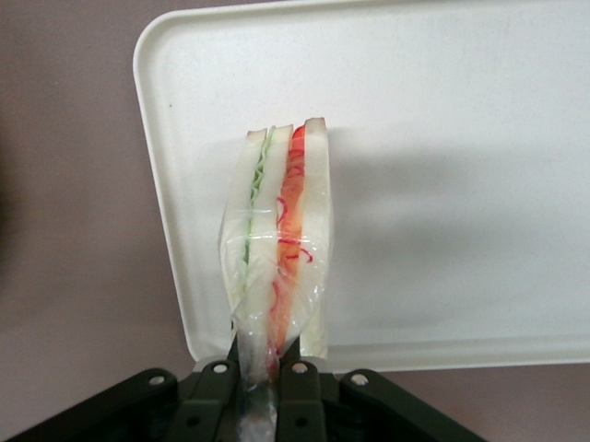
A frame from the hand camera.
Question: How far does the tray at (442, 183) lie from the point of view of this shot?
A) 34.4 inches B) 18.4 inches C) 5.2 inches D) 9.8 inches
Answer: D

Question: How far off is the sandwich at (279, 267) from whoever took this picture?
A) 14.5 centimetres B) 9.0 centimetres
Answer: A

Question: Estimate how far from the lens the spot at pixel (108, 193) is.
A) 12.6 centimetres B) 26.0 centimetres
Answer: B

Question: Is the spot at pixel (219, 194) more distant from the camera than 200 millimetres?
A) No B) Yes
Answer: B

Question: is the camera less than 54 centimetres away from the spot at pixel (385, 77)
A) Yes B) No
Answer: A

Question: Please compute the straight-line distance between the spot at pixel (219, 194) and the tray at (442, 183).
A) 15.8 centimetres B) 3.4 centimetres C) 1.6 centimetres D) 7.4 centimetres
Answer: A

